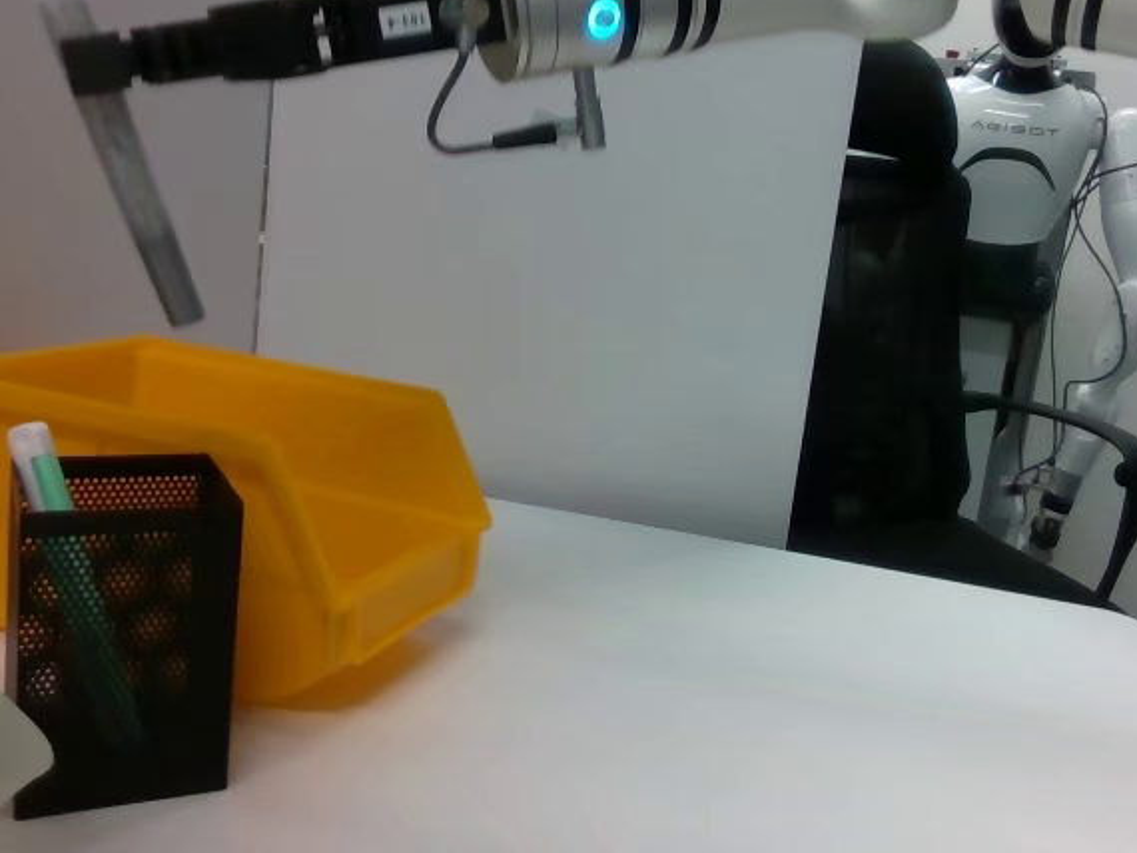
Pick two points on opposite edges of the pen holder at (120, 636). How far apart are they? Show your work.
Real size ≈ 12.9 cm
Edge pixels: (124, 455), (124, 804)
Apparent size = 804 − 455 = 349 px
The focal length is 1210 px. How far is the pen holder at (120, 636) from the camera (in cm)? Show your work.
Depth = focal length × real size / apparent size = 1210 × 12.9 / 349 = 44.7 cm
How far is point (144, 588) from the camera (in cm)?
42.0
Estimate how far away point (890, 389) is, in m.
1.99
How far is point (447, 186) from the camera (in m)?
0.85
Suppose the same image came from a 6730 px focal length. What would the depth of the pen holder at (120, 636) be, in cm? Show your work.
Depth = focal length × real size / apparent size = 6730 × 12.9 / 349 = 248.8 cm
